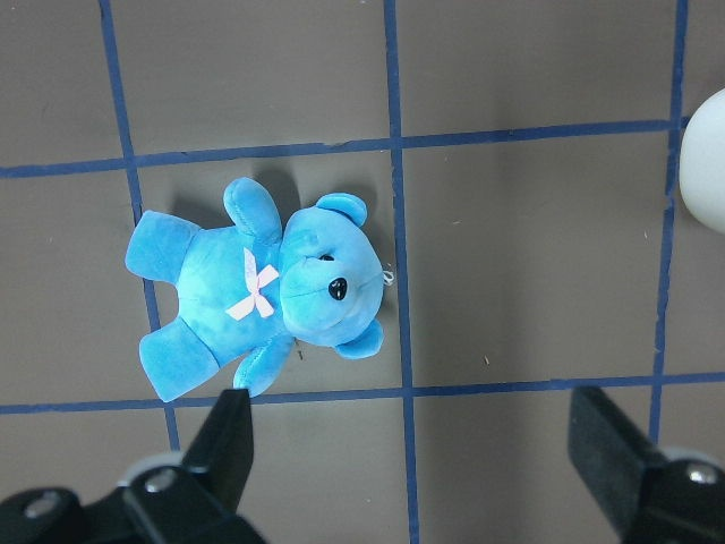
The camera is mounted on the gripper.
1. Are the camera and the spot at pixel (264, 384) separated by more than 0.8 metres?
No
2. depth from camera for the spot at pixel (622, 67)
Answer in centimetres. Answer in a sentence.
Relative to the camera, the spot at pixel (622, 67) sits at a depth of 44.5 centimetres.
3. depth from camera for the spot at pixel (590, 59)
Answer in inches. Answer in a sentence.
In camera coordinates, the spot at pixel (590, 59) has a depth of 17.5 inches.
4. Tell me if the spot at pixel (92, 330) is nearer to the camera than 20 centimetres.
No
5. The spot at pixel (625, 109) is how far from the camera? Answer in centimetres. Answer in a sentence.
The z-distance from the camera to the spot at pixel (625, 109) is 45.0 centimetres.
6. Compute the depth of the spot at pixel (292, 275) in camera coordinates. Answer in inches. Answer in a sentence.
Seen from the camera, the spot at pixel (292, 275) lies at a depth of 16.0 inches.
